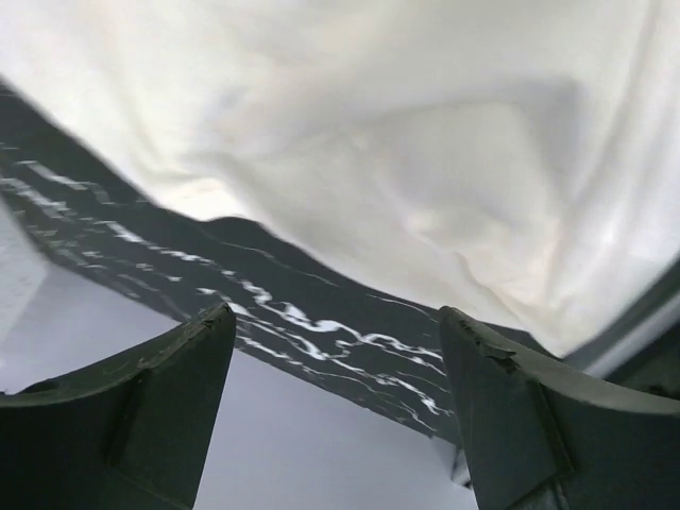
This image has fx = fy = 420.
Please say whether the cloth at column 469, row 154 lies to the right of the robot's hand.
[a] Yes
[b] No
[a]
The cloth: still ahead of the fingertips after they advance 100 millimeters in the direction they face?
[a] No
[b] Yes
[a]
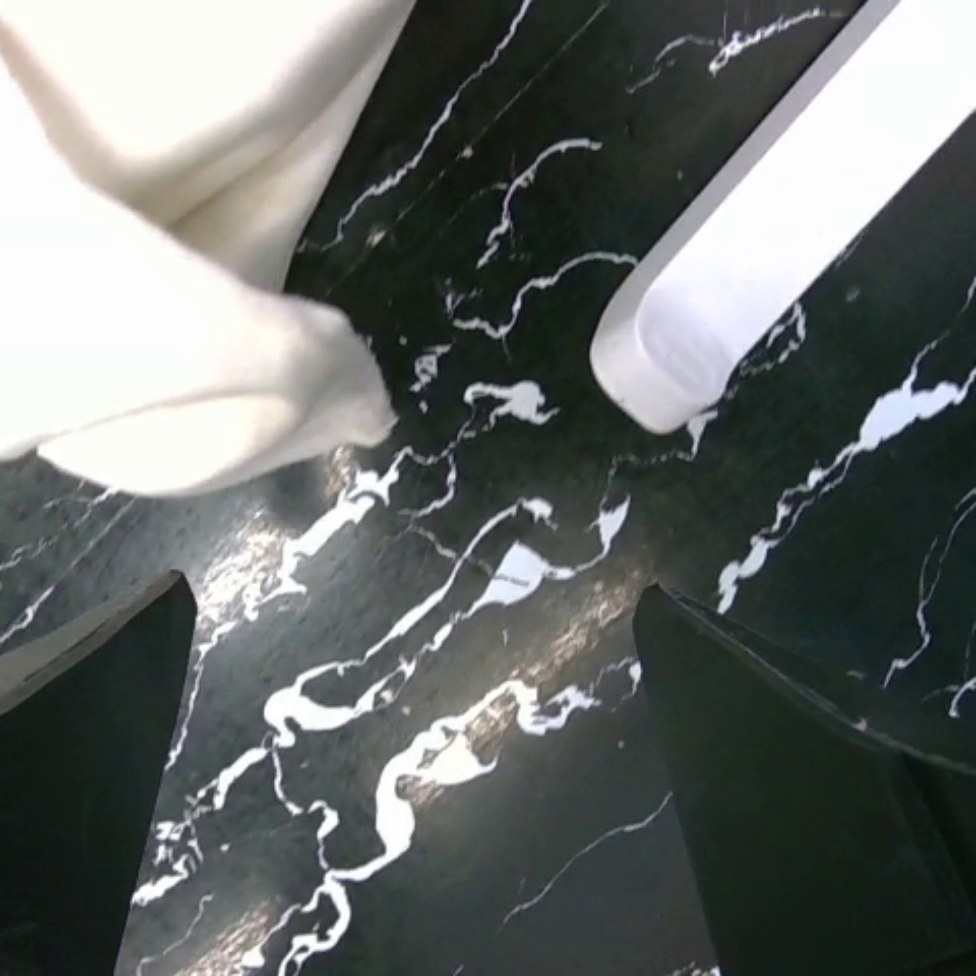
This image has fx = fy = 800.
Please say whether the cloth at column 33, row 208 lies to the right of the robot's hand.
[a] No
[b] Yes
[a]
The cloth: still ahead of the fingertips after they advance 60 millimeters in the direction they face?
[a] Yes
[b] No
[b]
